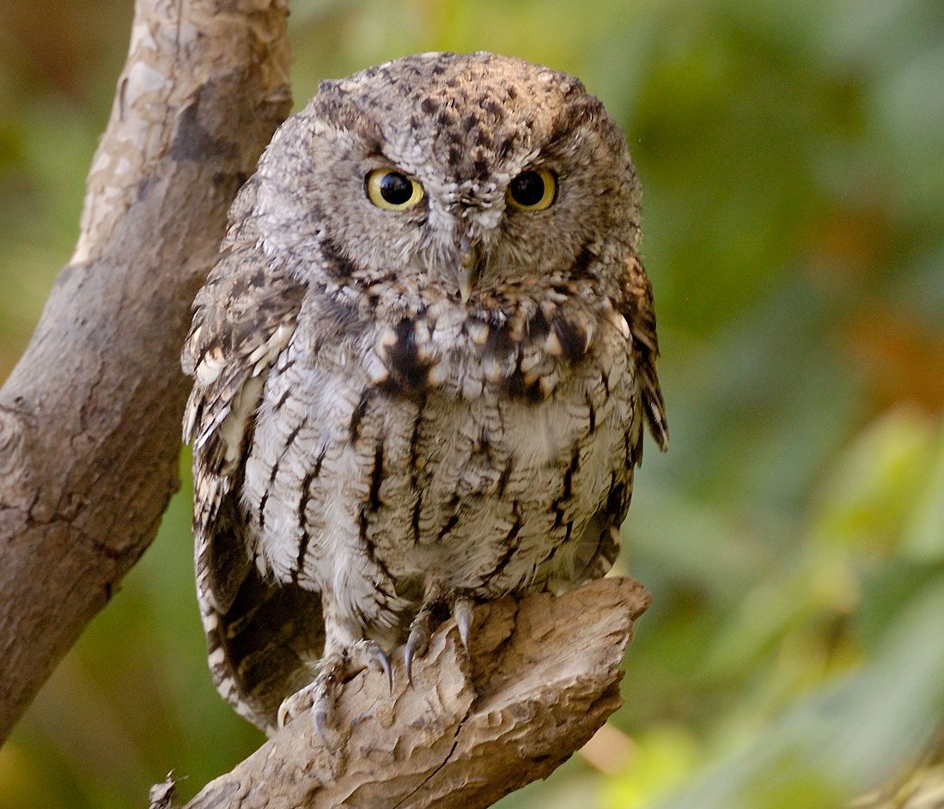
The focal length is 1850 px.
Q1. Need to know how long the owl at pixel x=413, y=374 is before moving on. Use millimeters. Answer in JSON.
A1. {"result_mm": 190}

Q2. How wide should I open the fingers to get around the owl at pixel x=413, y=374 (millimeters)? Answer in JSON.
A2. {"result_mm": 130}

